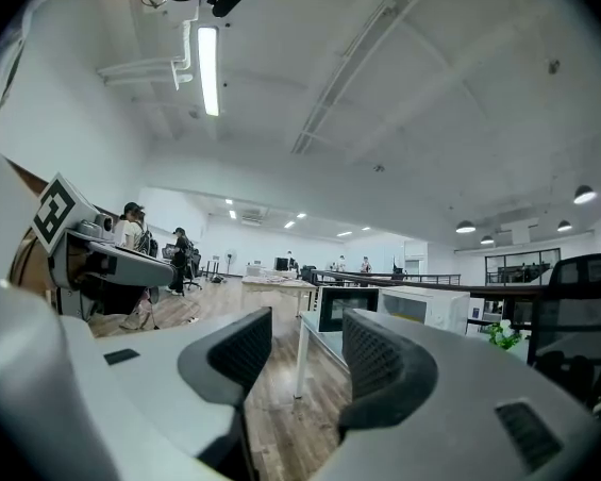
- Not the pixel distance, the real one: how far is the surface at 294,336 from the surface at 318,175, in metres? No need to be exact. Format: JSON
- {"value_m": 3.0}
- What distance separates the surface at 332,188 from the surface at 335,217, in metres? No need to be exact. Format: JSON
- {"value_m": 0.6}
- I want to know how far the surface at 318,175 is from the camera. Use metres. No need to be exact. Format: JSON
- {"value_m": 3.2}
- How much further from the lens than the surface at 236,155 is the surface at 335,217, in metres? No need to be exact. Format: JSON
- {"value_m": 0.6}
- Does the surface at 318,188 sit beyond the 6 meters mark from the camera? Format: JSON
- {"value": false}
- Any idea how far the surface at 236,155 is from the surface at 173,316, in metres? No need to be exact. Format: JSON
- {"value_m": 3.0}
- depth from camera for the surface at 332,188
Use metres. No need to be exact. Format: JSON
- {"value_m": 3.3}
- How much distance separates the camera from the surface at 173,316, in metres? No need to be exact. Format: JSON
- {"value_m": 2.0}
